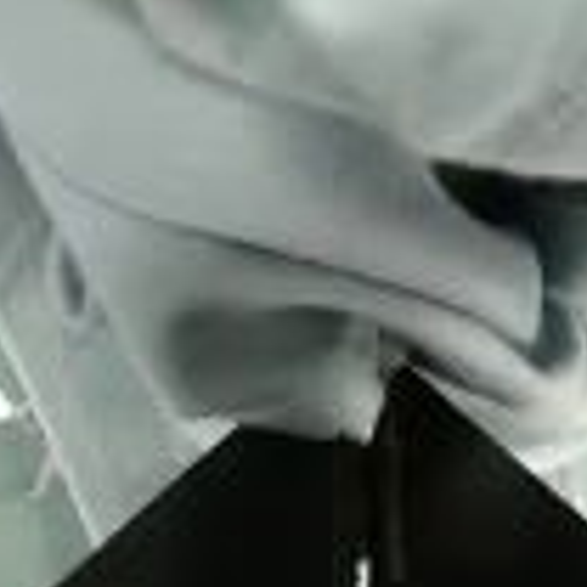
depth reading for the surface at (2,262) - 16.1 centimeters
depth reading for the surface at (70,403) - 17.3 centimeters
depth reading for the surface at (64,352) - 16.9 centimeters
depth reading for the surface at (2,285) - 16.2 centimeters
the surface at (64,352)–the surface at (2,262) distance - 1.5 centimeters
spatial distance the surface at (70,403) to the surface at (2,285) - 1.9 centimeters
